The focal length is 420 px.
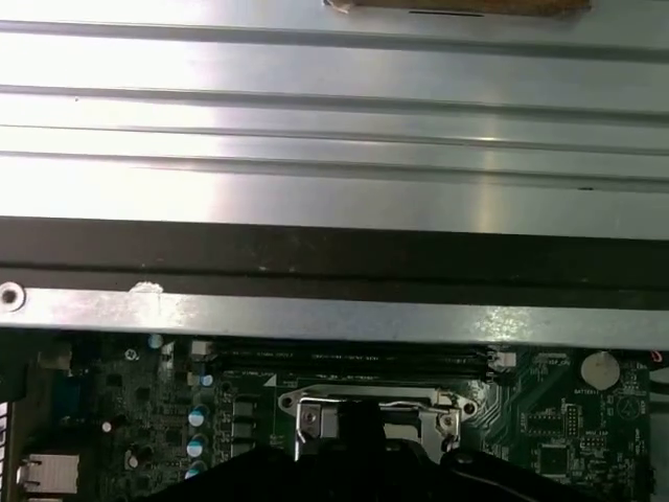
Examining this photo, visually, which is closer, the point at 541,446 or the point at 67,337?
the point at 67,337

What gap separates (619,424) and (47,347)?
287 millimetres

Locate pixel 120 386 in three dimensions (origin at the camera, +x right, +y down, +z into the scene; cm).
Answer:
(-10.9, 6.8, 21.3)

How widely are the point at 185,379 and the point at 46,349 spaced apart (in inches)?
2.54

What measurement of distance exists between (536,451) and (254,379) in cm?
15.1

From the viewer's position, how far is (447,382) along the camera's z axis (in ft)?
0.701

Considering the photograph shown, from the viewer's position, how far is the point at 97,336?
213 millimetres

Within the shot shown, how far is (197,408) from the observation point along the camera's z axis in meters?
0.209

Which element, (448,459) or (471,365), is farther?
(471,365)

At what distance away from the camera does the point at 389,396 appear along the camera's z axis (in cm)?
21.2

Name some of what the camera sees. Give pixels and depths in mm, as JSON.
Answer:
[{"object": "cpu", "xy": [413, 424], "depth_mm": 206}]

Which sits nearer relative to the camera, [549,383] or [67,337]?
[67,337]

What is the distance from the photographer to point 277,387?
214 mm

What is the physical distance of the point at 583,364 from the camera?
211mm

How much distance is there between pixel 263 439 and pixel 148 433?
0.195ft

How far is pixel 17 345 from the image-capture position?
0.582ft

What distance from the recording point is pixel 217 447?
0.211 metres

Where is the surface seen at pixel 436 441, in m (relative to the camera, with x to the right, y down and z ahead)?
(0.052, 0.093, 0.206)
